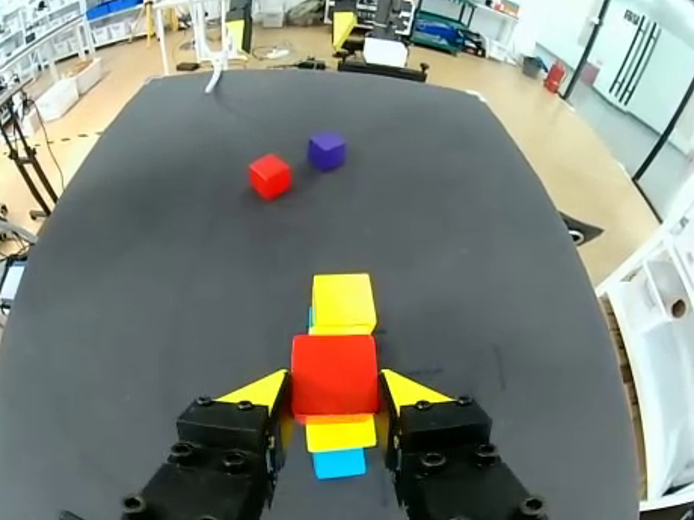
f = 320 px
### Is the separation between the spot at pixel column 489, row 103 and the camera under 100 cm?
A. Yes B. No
B. No

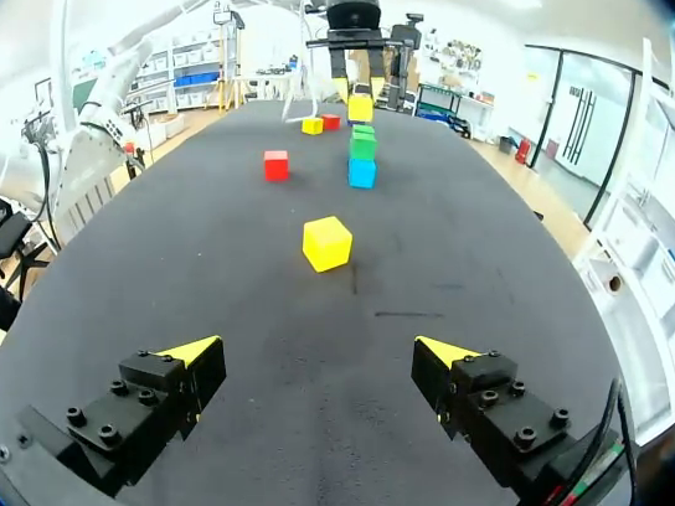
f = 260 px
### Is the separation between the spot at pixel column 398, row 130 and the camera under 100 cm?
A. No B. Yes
B. Yes

